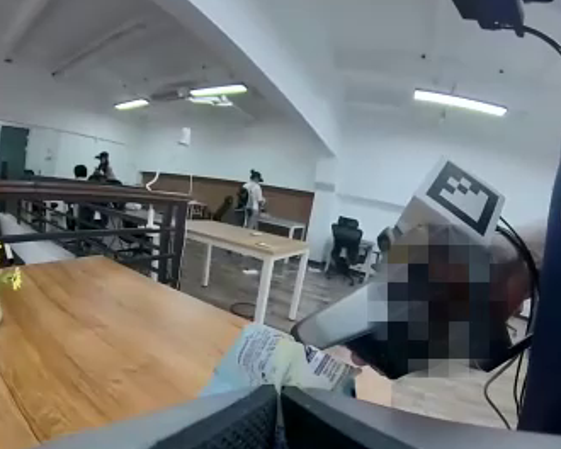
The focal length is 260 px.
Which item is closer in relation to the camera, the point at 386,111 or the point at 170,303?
the point at 170,303

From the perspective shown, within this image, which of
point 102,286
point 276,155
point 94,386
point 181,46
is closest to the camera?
point 94,386

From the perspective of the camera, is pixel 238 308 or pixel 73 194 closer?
pixel 73 194

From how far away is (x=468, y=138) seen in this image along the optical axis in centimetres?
379.5

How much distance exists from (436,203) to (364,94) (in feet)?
16.204

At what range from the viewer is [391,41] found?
294.1cm

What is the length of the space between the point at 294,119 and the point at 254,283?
7.148 ft

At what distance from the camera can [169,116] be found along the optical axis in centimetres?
611.6

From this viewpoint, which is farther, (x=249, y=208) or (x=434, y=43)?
(x=249, y=208)

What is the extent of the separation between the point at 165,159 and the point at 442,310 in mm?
6980

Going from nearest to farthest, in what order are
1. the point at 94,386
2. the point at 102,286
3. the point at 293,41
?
1. the point at 94,386
2. the point at 102,286
3. the point at 293,41

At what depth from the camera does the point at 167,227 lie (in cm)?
164.8

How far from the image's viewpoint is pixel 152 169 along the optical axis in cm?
634.4

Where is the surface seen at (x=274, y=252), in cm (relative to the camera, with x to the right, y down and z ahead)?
(-3.8, 17.9, 163.0)

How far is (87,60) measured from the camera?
3.948m

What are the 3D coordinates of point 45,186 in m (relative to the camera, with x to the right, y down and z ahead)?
(-0.990, -0.196, 0.859)

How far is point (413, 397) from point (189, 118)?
6.673 metres

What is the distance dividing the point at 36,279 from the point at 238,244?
4.131ft

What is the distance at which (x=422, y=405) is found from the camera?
4.278ft

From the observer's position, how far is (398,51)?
3.098 metres

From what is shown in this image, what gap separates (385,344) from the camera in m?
0.174

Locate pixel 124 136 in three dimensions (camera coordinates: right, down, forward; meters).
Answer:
(-4.047, -2.412, 6.079)

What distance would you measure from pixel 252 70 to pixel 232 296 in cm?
221.1
